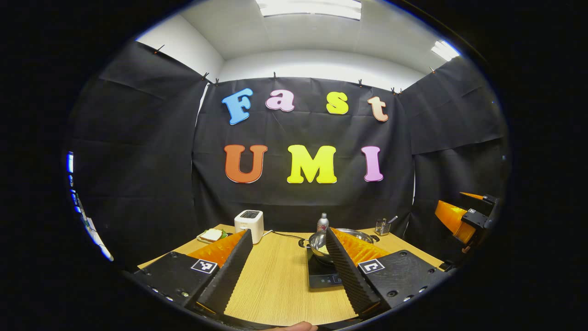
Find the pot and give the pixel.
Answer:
[318, 243]

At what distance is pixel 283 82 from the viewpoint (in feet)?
3.355

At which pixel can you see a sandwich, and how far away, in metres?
[212, 236], 0.588 metres

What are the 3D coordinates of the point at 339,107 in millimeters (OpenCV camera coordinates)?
(367, -547, 1023)

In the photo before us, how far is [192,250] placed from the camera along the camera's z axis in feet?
1.446

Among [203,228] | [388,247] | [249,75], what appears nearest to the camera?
[388,247]

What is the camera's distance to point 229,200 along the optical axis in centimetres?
93.5

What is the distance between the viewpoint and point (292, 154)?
0.978m

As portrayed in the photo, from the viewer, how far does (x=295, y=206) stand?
0.958 metres

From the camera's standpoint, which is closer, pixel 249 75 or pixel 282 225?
pixel 282 225

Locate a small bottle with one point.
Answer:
(323, 223)

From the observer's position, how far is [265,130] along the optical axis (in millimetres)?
982

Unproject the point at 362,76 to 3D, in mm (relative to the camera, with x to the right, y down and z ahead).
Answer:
(707, -1053, 1078)

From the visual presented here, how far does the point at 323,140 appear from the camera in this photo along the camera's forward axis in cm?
100.5

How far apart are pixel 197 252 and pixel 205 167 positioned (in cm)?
101.7

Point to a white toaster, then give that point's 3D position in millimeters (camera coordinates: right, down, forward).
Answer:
(250, 224), at (-199, 295, 625)

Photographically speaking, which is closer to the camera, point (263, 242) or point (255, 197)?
point (263, 242)

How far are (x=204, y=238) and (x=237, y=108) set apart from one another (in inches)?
39.38

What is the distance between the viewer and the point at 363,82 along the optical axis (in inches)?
41.90

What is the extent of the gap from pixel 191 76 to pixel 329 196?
150.7cm

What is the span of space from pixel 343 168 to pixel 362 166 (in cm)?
15.3
